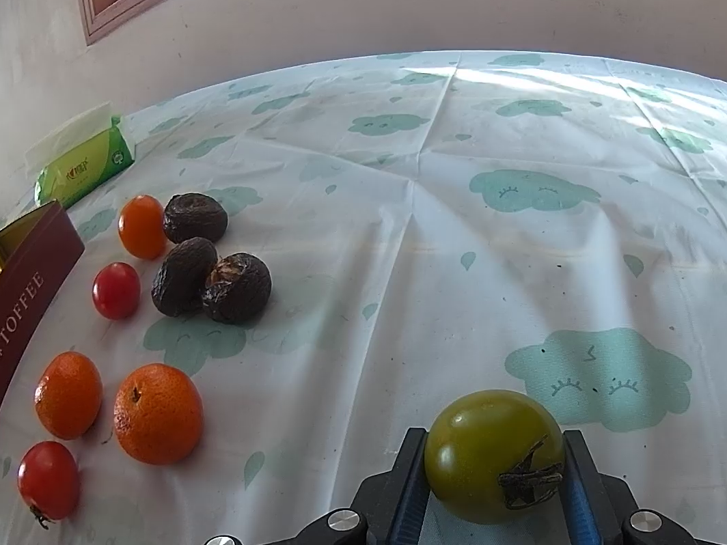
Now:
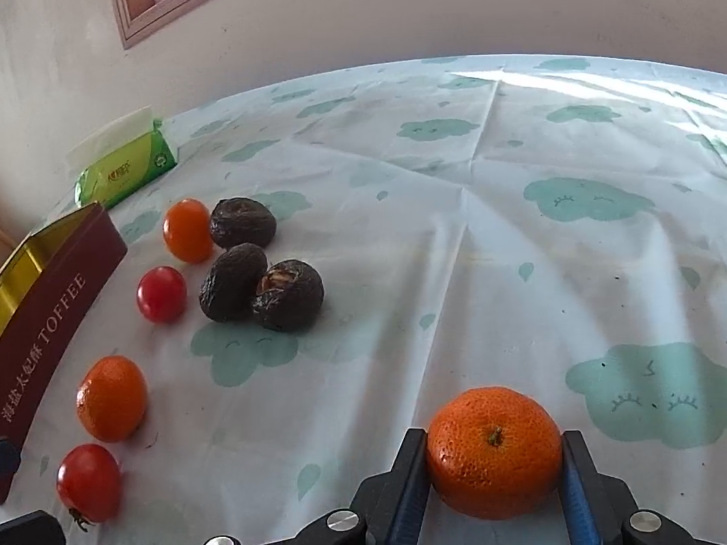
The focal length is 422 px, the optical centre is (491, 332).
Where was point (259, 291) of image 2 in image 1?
[209, 284]
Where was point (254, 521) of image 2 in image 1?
[205, 512]
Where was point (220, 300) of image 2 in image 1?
[171, 294]
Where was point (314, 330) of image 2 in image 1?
[261, 322]
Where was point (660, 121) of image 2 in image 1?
[610, 116]
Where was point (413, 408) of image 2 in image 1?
[353, 395]
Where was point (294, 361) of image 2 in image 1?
[241, 353]
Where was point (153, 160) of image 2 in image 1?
[111, 158]
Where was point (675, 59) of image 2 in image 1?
[631, 55]
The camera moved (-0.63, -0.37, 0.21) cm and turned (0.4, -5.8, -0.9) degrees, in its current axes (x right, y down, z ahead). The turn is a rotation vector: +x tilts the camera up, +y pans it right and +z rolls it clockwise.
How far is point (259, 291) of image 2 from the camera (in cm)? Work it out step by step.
Same point in image 1: (209, 284)
Lens distortion: too large to triangulate
Depth ≈ 16.1 cm
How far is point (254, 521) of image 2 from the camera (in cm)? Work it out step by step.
Same point in image 1: (205, 512)
Lens distortion: too large to triangulate
Depth ≈ 11.5 cm
